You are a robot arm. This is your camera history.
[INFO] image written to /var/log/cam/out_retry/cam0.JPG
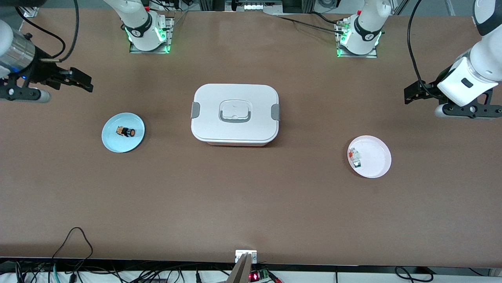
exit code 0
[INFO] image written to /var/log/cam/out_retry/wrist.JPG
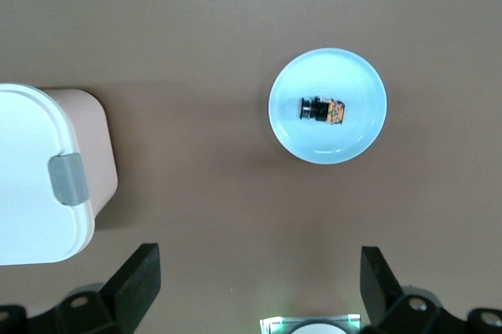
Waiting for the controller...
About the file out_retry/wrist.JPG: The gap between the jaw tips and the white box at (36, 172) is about 0.384 m.
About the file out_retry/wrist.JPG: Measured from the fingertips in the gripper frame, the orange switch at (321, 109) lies 0.068 m right, 0.049 m up and 0.369 m forward.
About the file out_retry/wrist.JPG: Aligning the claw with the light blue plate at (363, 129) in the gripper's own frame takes 0.141 m right and 0.015 m up.
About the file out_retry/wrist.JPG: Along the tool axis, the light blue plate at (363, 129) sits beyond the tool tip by 0.398 m.
